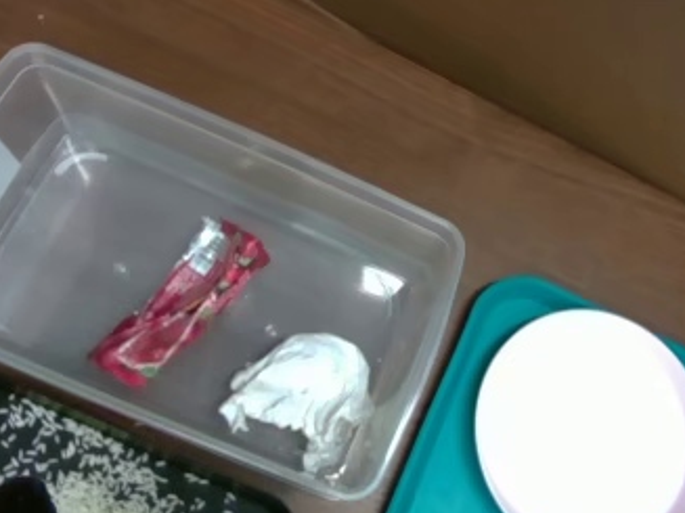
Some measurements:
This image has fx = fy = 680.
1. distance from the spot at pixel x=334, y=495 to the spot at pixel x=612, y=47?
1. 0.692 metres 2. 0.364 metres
2.
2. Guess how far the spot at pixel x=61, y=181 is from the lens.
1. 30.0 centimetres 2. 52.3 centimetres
2.
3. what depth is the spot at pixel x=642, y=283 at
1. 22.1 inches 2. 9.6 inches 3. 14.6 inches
1.
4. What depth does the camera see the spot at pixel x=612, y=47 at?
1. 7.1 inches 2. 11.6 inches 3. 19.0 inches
3.
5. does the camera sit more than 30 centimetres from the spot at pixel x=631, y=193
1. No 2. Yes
2.
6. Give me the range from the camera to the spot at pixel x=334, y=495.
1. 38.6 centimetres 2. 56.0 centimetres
1.
